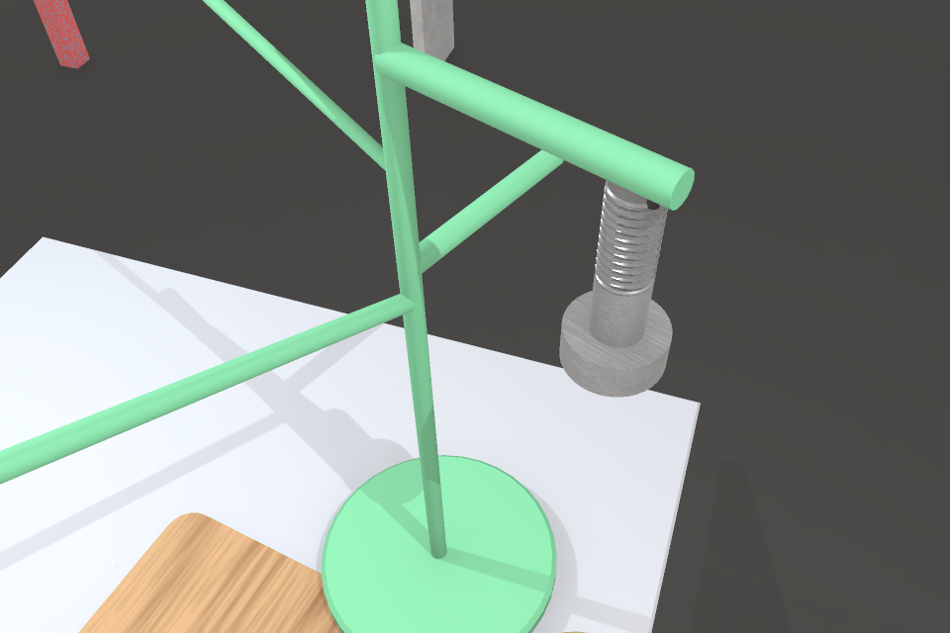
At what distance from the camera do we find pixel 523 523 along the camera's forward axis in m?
0.556

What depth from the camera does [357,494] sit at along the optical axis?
0.573m

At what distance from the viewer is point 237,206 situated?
76.81 inches

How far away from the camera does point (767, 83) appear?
7.393ft

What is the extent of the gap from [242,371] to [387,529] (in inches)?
10.99

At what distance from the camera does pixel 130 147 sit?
2.112 metres

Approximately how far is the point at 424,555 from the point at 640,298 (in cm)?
32.3

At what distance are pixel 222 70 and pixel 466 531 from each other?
2.087 m

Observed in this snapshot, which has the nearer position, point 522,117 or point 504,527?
point 522,117

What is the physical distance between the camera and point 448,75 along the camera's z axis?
0.269 meters

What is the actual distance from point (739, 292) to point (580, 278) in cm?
32.2

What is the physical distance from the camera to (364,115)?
2189 mm

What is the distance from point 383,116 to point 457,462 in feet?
1.100

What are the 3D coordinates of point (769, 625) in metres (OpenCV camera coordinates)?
(0.436, 0.458, 1.268)

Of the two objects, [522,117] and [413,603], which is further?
[413,603]

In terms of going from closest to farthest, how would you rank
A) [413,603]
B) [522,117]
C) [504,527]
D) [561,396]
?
[522,117] → [413,603] → [504,527] → [561,396]

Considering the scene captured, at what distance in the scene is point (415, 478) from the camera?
1.905 feet

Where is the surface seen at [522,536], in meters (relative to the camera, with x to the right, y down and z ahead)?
(0.030, 0.141, 0.550)

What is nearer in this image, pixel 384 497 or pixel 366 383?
pixel 384 497

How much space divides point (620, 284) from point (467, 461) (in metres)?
0.341

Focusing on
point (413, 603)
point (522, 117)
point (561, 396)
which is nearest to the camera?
point (522, 117)

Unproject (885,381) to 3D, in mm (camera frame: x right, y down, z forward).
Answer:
(754, 119, 1574)

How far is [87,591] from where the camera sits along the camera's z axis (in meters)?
0.547
